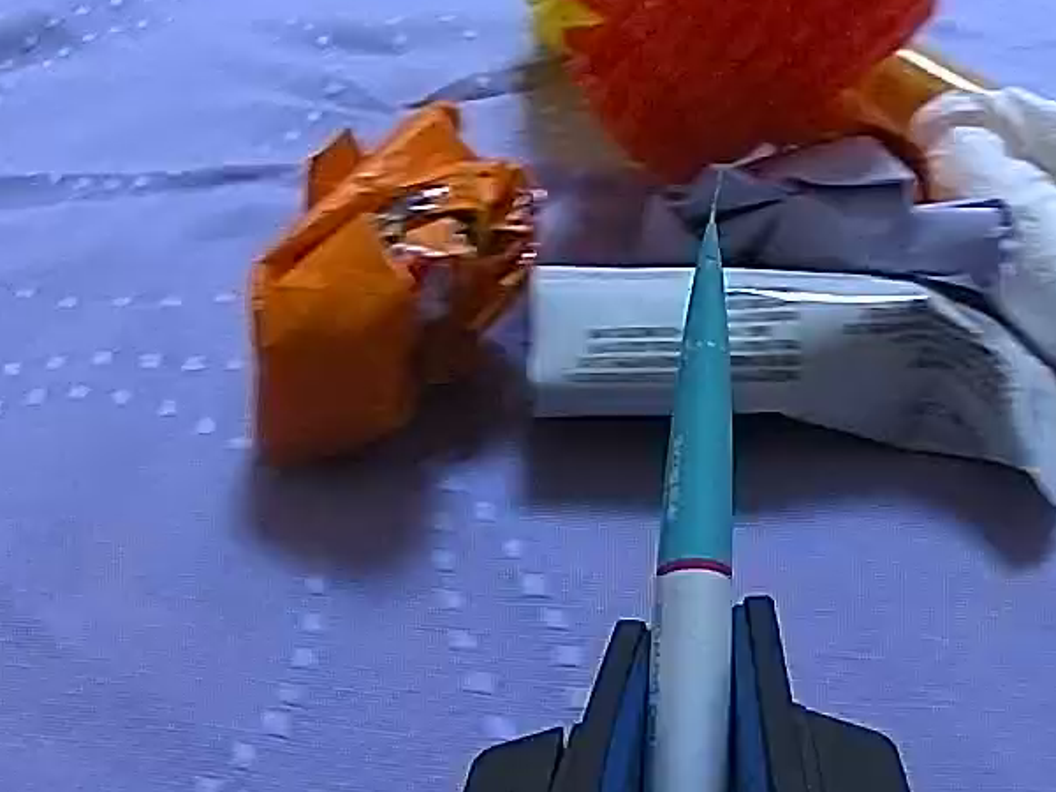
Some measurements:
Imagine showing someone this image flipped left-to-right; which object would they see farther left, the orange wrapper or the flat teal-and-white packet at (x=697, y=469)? the flat teal-and-white packet
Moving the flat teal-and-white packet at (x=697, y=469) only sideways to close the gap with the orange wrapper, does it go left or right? left
